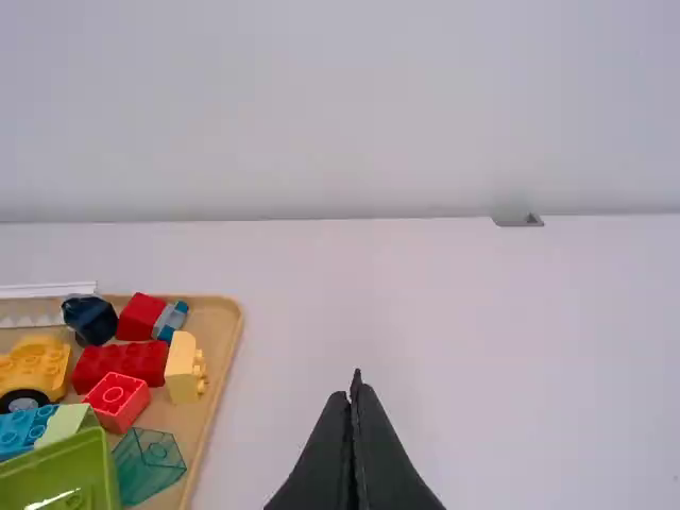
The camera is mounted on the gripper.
Do you think the long red block at 119,363 or the wooden tray at 227,320 is closer to the camera? -> the long red block
Do you think pixel 545,128 or the yellow block at 183,368 is closer to the camera? -> the yellow block at 183,368
Do you think pixel 134,68 or pixel 140,457 is closer to the camera? -> pixel 140,457
Do you think pixel 465,449 or pixel 418,180 is closer to the camera? -> pixel 465,449
Do you think pixel 299,376 or pixel 320,190 is closer to the camera? -> pixel 299,376
Roughly how far is the long red block at 119,363 from the wooden tray at 227,320 in the actual scene? -> 100 millimetres
